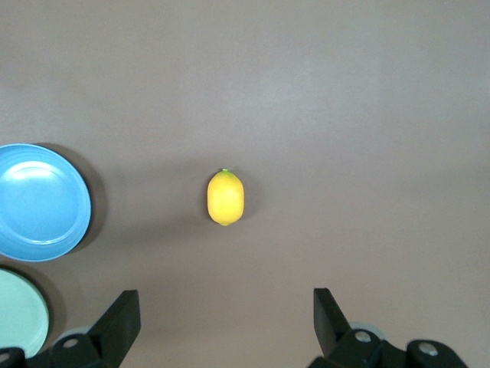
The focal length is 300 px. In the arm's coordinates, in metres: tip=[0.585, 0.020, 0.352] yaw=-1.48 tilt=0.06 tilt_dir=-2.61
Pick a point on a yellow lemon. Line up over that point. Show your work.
Yellow lemon: pixel (225, 188)
Where the gripper would land: (233, 191)
Error right in the picture ≈ -0.012 m
Error up in the picture ≈ 0.005 m
Picture right, in the arm's axes = (cos(yaw), sin(yaw)) = (cos(-1.48), sin(-1.48)) = (0.091, -0.996)
Picture up, in the arm's axes = (-sin(yaw), cos(yaw)) = (0.996, 0.091)
Move = error right × picture right + error up × picture up = -0.012 × (0.091, -0.996) + 0.005 × (0.996, 0.091) = (0.004, 0.012) m
Goal = tip + move = (0.585, 0.020) + (0.004, 0.012) = (0.589, 0.032) m
Length of the move = √(0.004² + 0.012²) = 0.013 m
Lined up already (within 0.02 m)? 0.013 < 0.02, so yes
